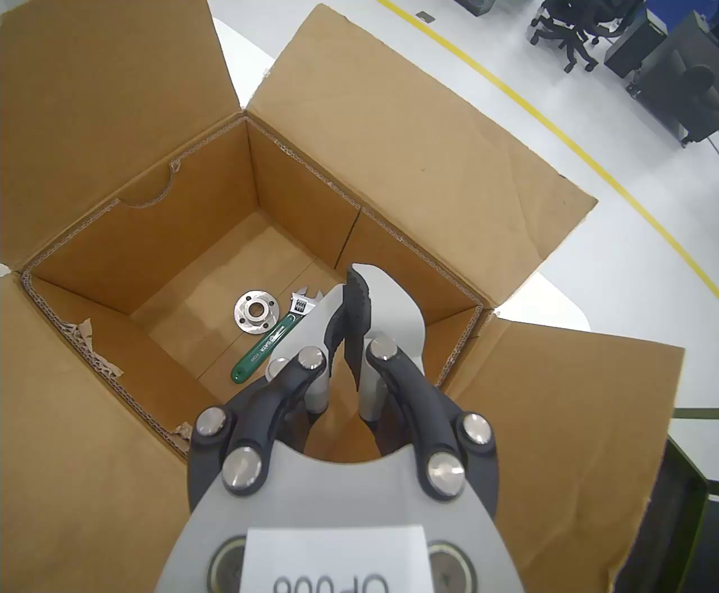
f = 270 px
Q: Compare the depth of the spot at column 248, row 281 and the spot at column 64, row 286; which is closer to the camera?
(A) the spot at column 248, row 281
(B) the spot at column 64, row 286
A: B
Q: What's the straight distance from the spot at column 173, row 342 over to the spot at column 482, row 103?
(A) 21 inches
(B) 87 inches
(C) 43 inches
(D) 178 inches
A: B
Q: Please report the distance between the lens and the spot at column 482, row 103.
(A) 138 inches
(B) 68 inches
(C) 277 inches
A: B
